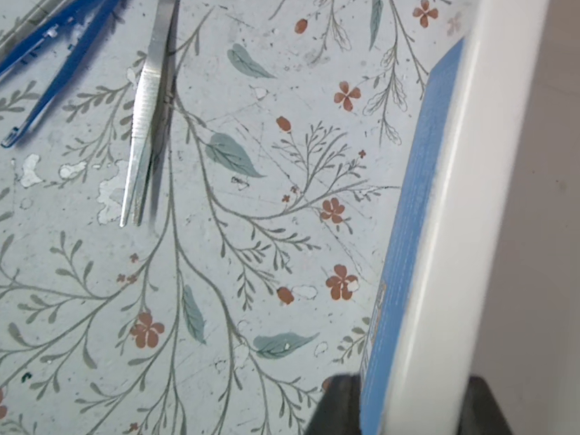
| the surface at <254, 15> distance from viewpoint | 9.7 inches. |
| the surface at <215, 345> depth value | 10.5 inches. |
| distance from the surface at <102, 315> to the surface at <257, 297> | 2.8 inches. |
